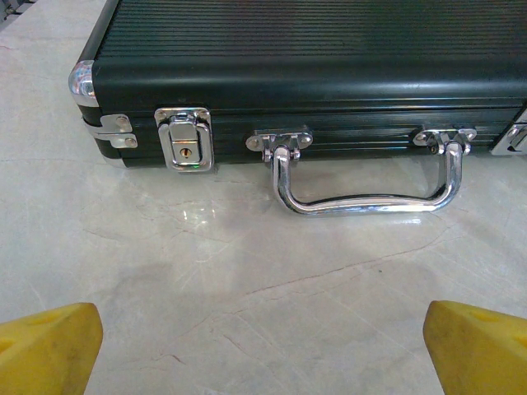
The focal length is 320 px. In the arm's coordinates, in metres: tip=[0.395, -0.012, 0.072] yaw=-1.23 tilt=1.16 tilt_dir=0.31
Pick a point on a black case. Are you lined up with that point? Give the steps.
Black case: pixel (313, 58)
Where the gripper would land if it went straight down: (254, 366)
Gap right in the picture ≈ 0.027 m
Gap up in the picture ≈ 0.122 m
Picture right, in the arm's axes = (cos(yaw), sin(yaw)) = (cos(-1.23), sin(-1.23)) = (0.334, -0.942)
Picture up, in the arm's axes = (-sin(yaw), cos(yaw)) = (0.942, 0.334)
Move = gap right · picture right + gap up · picture up = 0.027 · (0.334, -0.942) + 0.122 · (0.942, 0.334) = (0.124, 0.015) m
Target = tip + move = (0.395, -0.012) + (0.124, 0.015) = (0.519, 0.003) m
Length of the move = √(0.124² + 0.015²) = 0.125 m
Lined up (within 0.02 m)? 0.125 ≥ 0.02, so no
